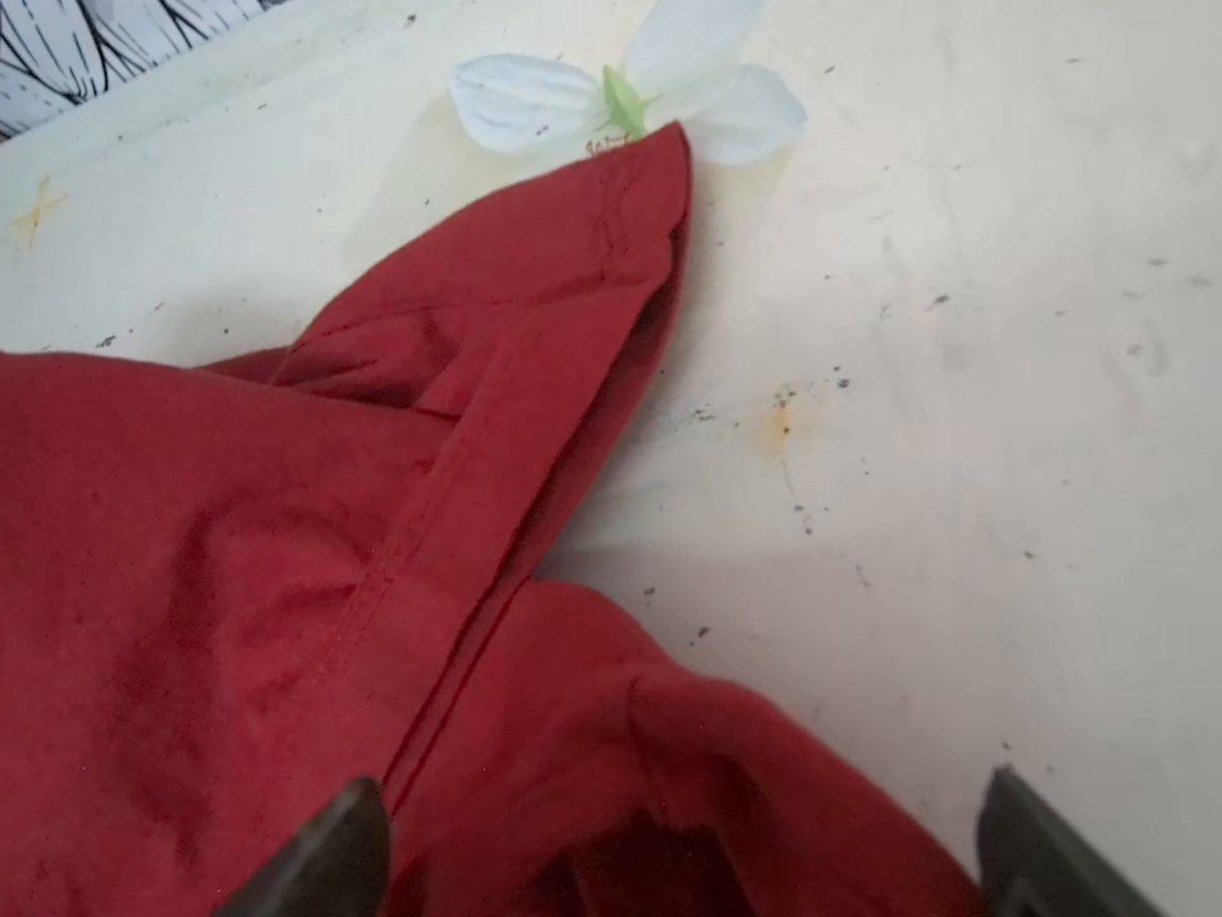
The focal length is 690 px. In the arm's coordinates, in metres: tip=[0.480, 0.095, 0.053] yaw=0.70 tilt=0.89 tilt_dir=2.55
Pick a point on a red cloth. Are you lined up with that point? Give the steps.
Red cloth: at (178, 596)
Spot straight below the gripper: (745, 784)
Offset right in the image: about -0.114 m
Offset up in the image: about 0.034 m
Image right, in the arm's axes = (cos(yaw), sin(yaw)) = (cos(0.70), sin(0.70)) = (0.765, 0.644)
Image up, in the arm's axes = (-sin(yaw), cos(yaw)) = (-0.644, 0.765)
Move = offset right * image right + offset up * image up = -0.114 * (0.765, 0.644) + 0.034 * (-0.644, 0.765) = (-0.109, -0.047) m
Goal = tip + move = (0.480, 0.095) + (-0.109, -0.047) = (0.371, 0.048) m
Length of the move = sqrt((-0.109)^2 + (-0.047)^2) = 0.119 m
Lined up (within 0.02 m)? 0.119 >= 0.02, so no
